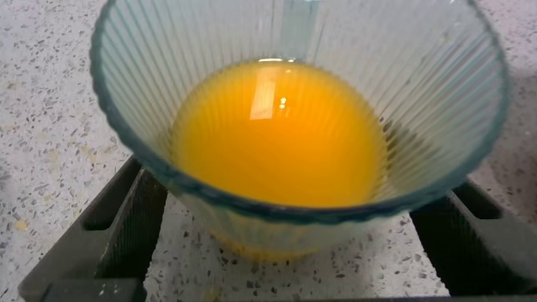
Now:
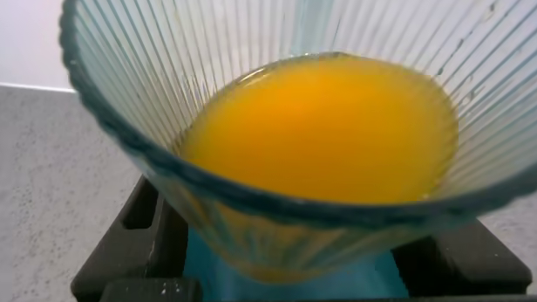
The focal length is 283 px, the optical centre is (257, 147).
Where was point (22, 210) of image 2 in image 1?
out of view
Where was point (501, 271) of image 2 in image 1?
on the gripper
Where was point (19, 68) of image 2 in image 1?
out of view
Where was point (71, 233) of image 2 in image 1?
out of view
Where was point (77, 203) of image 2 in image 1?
out of view
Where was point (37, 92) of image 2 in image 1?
out of view
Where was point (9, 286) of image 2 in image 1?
out of view
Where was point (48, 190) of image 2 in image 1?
out of view
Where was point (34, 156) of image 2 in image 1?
out of view
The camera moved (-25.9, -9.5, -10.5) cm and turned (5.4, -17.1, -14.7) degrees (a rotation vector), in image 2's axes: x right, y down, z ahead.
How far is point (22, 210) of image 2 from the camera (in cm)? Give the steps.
In image 1: out of view, so can't triangulate
Depth ~ 36.3 cm
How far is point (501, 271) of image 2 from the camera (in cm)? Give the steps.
In image 1: it moves with the camera, so can't triangulate
Depth ~ 6.9 cm
